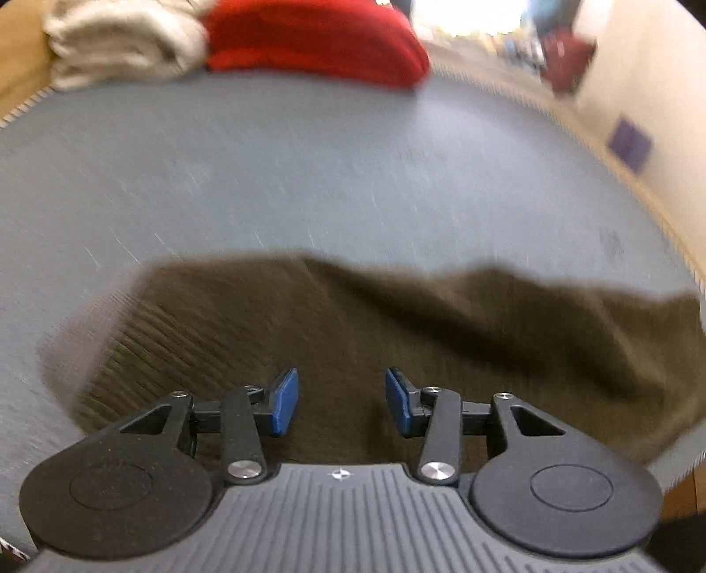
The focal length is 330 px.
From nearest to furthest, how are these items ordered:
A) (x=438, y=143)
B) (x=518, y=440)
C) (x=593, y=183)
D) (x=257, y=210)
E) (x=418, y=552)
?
1. (x=418, y=552)
2. (x=518, y=440)
3. (x=257, y=210)
4. (x=438, y=143)
5. (x=593, y=183)

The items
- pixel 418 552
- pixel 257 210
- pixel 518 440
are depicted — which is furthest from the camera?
pixel 257 210

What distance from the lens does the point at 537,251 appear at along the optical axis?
0.404 meters

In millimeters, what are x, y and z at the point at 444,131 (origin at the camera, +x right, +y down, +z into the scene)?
(213, -351, 621)

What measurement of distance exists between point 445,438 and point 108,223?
1.247 feet

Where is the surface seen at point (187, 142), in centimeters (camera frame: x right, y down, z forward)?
(-24.0, -23.1, 42.0)

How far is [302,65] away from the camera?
0.676 m

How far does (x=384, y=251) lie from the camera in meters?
0.334

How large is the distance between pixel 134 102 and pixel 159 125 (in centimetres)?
21.6

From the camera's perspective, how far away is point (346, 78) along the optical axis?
715 mm

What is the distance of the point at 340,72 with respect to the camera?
697mm

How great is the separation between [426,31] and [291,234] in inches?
58.35

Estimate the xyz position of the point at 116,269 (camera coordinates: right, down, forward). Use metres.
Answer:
(-0.217, -0.024, 0.257)

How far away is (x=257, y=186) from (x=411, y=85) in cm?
63.4

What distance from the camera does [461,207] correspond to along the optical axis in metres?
0.425

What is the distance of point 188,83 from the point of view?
2.035 ft

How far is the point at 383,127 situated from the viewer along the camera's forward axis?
22.14 inches

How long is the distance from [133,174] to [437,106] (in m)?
0.745

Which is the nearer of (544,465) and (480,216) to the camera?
(544,465)

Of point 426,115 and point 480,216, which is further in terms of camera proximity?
point 426,115

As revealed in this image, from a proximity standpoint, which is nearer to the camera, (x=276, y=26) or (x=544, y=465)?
(x=544, y=465)

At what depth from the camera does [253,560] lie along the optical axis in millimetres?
38

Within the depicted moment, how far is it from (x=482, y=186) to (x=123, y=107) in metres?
0.744
